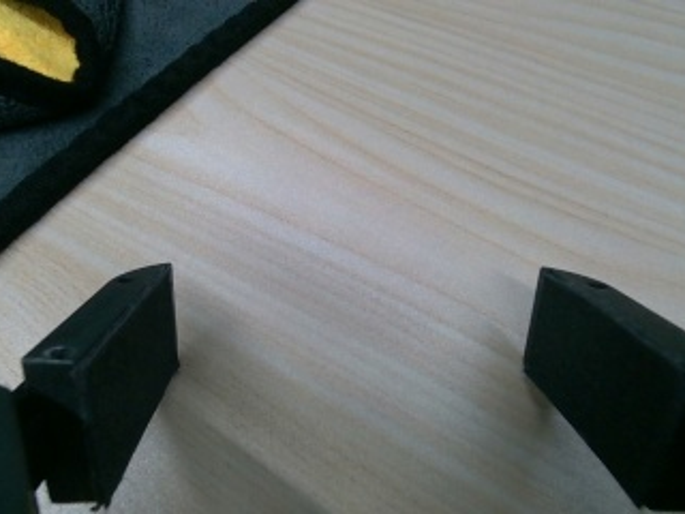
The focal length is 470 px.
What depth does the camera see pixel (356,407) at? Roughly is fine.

approximately 10 centimeters

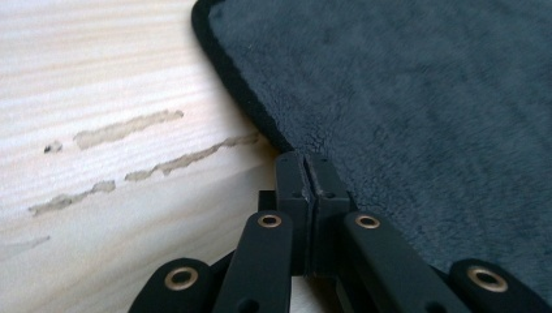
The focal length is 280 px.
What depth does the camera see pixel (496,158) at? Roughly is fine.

approximately 17 centimeters

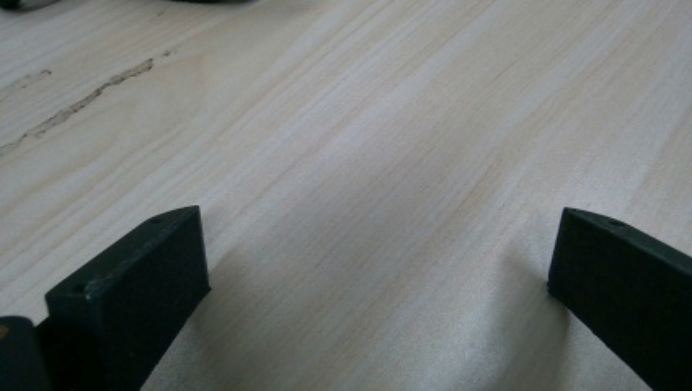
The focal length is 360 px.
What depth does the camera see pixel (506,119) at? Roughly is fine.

approximately 12 centimeters

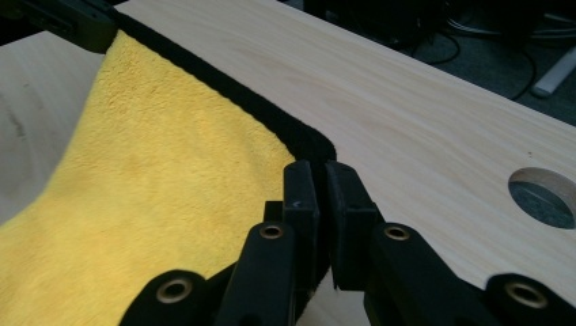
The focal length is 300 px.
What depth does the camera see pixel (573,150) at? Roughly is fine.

approximately 23 centimeters

